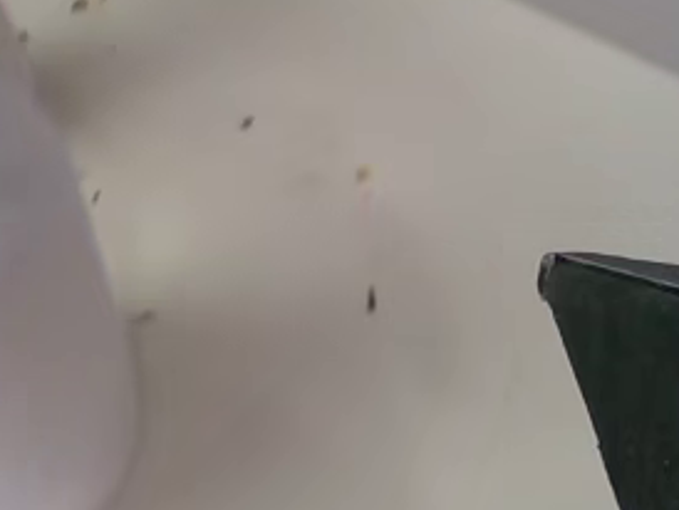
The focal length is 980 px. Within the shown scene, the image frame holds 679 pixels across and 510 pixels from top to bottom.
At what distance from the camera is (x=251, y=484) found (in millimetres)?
256

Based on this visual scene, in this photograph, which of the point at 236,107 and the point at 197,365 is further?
the point at 236,107

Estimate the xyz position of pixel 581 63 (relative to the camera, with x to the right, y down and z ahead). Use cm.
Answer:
(8.8, -7.2, 37.8)

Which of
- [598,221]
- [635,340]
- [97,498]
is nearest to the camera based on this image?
[635,340]

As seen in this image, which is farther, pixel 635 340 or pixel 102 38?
pixel 102 38

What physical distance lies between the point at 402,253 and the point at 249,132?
79 mm

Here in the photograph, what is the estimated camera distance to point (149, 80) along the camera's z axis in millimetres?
374

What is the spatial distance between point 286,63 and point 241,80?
20 millimetres

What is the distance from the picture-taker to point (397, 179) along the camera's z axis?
33.6 cm

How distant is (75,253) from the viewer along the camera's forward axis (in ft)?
0.683

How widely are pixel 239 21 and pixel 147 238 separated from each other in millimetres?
129

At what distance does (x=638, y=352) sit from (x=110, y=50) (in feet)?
1.083

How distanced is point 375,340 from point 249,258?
4.9 centimetres

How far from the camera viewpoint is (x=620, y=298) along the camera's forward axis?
0.095 metres

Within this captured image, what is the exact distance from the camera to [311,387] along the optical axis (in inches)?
10.89

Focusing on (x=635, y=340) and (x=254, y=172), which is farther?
(x=254, y=172)

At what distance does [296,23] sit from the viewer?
400mm

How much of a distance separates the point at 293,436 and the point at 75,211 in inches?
3.65

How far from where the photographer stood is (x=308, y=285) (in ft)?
0.992

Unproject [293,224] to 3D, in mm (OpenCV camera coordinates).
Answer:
(-15, -10, 321)

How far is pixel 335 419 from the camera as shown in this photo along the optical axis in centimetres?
27.0

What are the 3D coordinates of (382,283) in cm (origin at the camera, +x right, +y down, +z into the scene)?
(1.2, 0.8, 30.3)

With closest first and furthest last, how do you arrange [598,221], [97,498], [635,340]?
[635,340] → [97,498] → [598,221]
